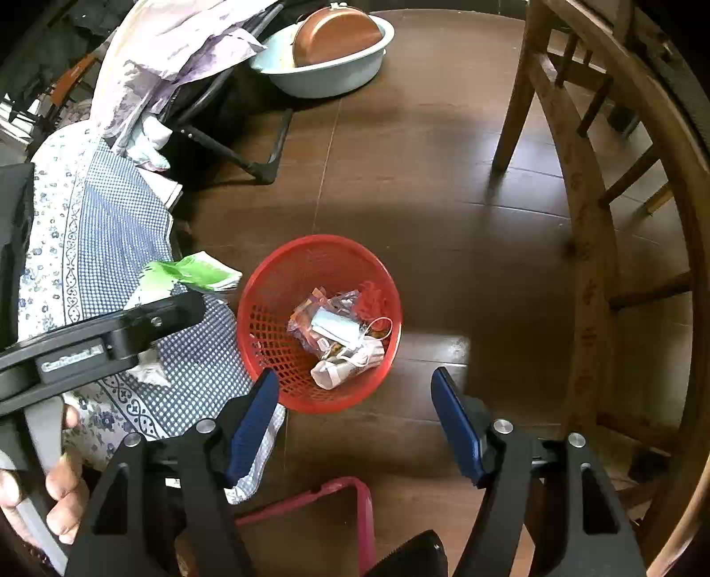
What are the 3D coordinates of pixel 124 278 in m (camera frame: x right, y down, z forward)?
(-0.323, -0.033, 0.278)

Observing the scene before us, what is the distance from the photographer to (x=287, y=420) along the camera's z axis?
1.584 feet

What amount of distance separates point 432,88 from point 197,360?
29.98 inches

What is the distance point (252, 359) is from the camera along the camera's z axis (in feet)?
1.060

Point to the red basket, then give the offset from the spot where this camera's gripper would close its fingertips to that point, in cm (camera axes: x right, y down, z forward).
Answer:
(266, 310), offset (-12.7, -2.5, 24.1)

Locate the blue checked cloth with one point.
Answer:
[120,231]

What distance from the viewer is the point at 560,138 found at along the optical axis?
6.87 inches

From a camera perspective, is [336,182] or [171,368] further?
[336,182]

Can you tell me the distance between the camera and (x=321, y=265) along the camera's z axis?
0.374 meters

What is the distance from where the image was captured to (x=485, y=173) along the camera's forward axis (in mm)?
462

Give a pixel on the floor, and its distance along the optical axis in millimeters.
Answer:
(443, 177), 481 millimeters

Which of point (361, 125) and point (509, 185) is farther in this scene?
point (361, 125)

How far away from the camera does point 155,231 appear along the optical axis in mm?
410

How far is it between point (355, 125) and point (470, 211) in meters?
0.341

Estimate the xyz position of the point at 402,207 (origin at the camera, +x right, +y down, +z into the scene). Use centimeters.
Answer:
(8.6, -18.0, 49.1)

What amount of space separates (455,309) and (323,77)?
0.589 m

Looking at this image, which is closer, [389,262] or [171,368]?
[171,368]

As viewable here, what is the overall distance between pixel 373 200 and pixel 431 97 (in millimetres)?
342

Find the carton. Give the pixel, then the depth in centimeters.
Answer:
(195,272), 16.2 centimeters

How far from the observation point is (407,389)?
441mm

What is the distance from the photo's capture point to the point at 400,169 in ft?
1.655
